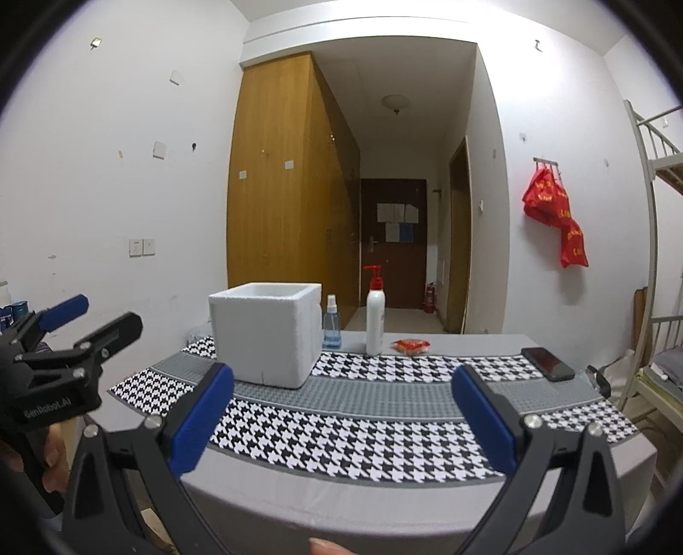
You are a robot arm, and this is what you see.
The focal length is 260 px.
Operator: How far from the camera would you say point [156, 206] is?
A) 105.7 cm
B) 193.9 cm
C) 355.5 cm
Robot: A
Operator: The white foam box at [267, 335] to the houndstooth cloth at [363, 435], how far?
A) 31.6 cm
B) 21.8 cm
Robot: B
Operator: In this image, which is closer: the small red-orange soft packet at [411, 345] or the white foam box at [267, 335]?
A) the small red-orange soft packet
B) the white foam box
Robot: B
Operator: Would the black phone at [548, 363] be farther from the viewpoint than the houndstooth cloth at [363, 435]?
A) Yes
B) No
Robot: A
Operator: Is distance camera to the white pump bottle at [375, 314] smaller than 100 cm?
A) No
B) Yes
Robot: B
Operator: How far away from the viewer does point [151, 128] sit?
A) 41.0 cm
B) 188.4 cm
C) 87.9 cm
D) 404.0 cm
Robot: C
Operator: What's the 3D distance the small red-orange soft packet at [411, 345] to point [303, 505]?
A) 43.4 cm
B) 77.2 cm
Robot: A
